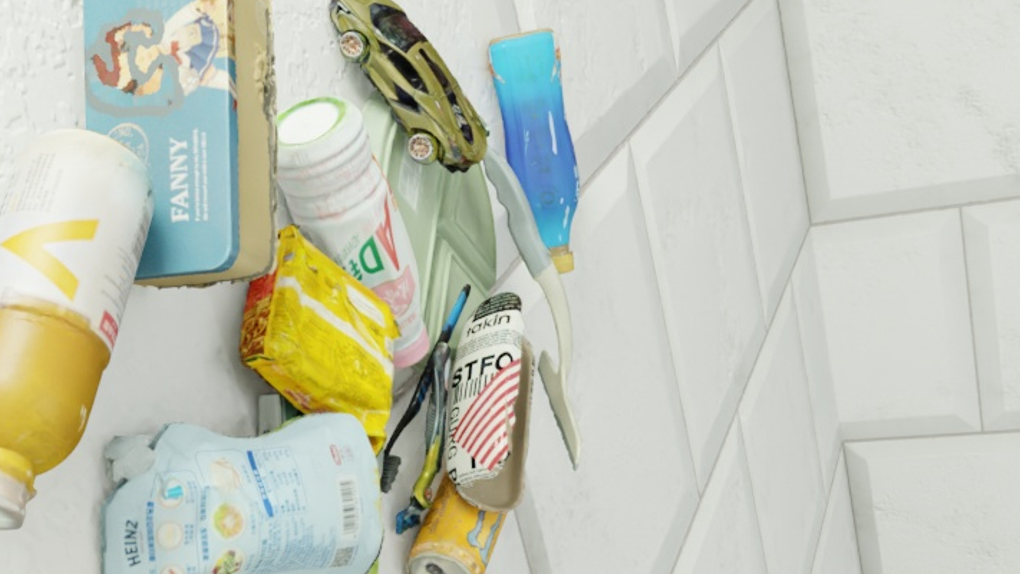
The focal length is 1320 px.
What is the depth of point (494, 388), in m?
0.961
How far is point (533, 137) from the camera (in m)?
1.171
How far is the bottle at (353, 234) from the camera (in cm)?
88.5
